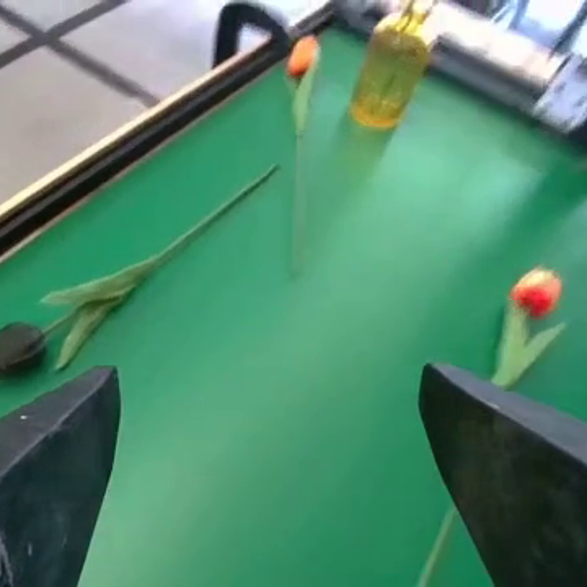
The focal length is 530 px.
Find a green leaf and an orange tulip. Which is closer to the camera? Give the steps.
Green leaf: at (302, 97), depth ~ 59.2 cm
Orange tulip: at (537, 287), depth ~ 44.7 cm
Comparison: 44.7 < 59.2
Closer to the camera: orange tulip
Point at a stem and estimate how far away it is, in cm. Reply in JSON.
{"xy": [439, 545], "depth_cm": 35.3}
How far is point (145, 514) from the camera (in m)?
0.35
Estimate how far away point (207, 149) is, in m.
0.55
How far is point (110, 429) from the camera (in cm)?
9.9
